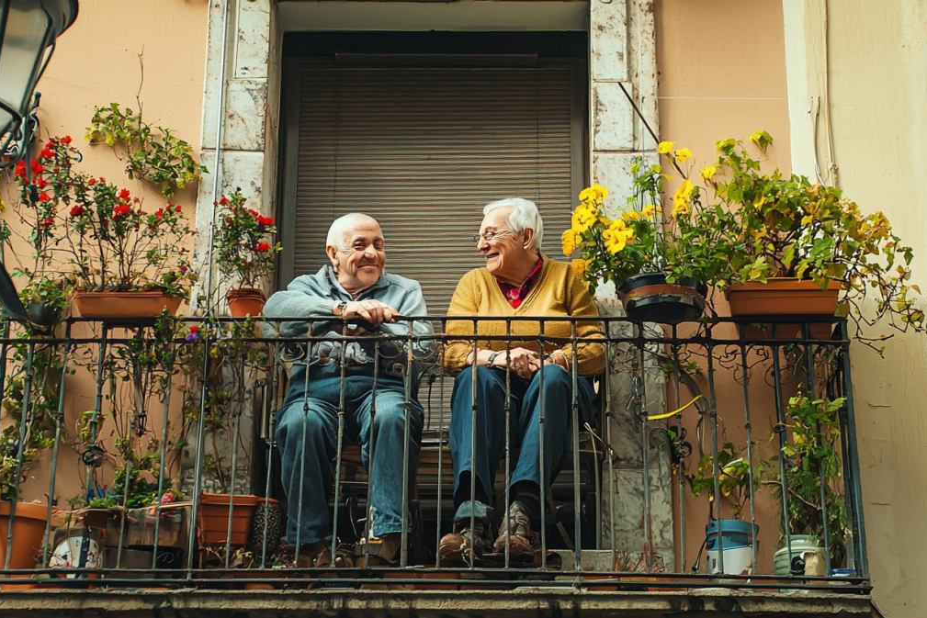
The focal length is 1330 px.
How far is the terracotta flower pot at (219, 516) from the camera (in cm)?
491.0
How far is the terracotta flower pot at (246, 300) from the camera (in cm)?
532.4
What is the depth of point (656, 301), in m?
4.902
